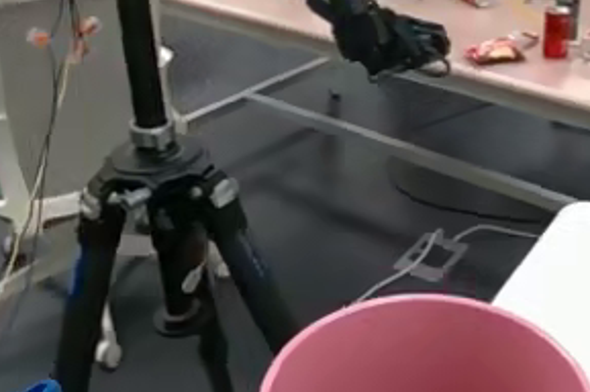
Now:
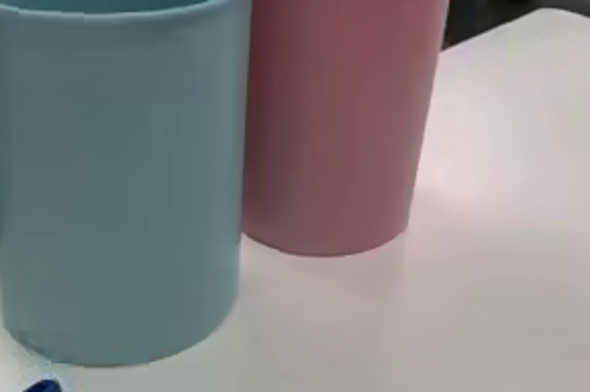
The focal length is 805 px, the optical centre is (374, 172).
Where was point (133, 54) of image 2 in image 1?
out of view
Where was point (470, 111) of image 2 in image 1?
out of view
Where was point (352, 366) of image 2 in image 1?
out of view
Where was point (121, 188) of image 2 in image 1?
out of view
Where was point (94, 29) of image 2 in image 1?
out of view
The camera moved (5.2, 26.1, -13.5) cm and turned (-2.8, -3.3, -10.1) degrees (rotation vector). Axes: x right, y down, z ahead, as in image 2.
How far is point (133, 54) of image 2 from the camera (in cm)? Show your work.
In image 1: out of view, so can't triangulate
Depth by eye ≈ 36.9 cm
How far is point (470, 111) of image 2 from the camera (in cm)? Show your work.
In image 1: out of view, so can't triangulate
Depth by eye ≈ 80.7 cm
